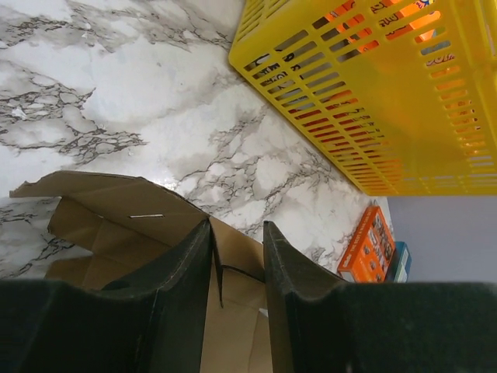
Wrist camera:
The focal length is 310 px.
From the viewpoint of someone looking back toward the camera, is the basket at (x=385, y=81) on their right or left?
left
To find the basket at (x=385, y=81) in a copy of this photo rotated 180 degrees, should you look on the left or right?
left
